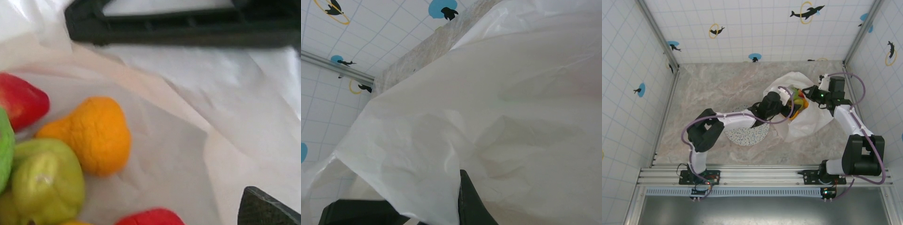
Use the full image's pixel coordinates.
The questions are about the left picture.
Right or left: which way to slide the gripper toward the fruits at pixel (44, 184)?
left

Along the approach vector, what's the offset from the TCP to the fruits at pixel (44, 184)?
approximately 2.7in

